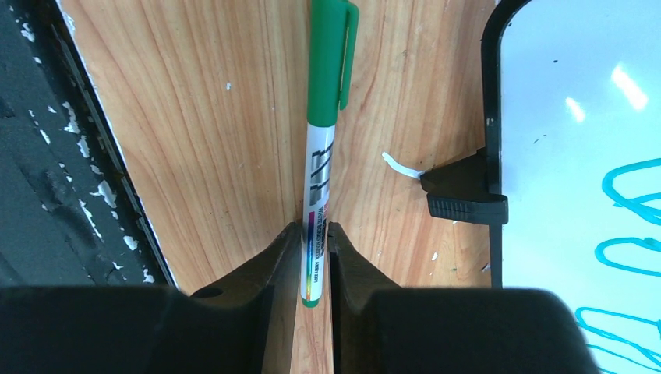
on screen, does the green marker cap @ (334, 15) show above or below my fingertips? Above.
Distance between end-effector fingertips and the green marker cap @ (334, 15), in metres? 0.086 m.
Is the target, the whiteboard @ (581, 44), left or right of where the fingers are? Right.
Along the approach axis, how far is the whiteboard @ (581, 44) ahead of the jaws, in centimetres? 0.6 cm.
